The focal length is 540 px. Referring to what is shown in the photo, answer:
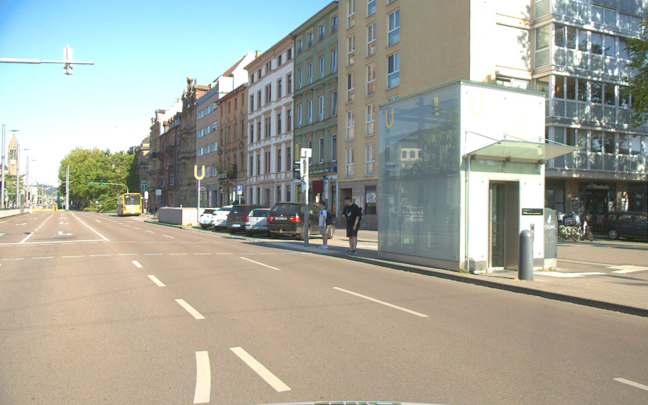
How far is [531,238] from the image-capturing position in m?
11.3

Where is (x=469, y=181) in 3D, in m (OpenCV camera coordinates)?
(3.23, -0.38, 12.54)

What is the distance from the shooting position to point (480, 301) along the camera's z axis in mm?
9095

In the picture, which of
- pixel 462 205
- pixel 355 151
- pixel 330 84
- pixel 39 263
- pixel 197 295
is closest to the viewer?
pixel 197 295

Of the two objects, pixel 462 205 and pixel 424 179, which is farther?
pixel 424 179

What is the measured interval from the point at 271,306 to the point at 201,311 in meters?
1.04

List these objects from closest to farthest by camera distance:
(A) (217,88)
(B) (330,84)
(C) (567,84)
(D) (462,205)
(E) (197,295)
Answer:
(E) (197,295) → (D) (462,205) → (C) (567,84) → (B) (330,84) → (A) (217,88)

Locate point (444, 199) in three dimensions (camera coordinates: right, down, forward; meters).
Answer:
(2.78, 0.01, 13.11)

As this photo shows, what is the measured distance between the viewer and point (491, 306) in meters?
8.59

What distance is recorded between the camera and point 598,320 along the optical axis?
7.72 meters

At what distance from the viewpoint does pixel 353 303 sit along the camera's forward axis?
864 cm

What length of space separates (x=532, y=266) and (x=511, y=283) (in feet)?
10.9

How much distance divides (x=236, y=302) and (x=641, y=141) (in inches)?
1280

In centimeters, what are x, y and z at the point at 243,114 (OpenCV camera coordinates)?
(-1027, -965, 6514)

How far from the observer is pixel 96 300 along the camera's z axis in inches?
340

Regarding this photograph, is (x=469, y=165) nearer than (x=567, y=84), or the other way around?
(x=469, y=165)

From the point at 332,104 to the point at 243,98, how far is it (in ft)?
75.9

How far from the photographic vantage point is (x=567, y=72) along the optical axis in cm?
3027

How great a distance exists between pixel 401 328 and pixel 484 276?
17.0 feet

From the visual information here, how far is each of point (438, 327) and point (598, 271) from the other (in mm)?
8285

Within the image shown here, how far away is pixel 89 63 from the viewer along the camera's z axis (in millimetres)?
17784

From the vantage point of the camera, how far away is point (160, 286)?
9.82 m

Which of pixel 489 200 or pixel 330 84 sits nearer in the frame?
pixel 489 200
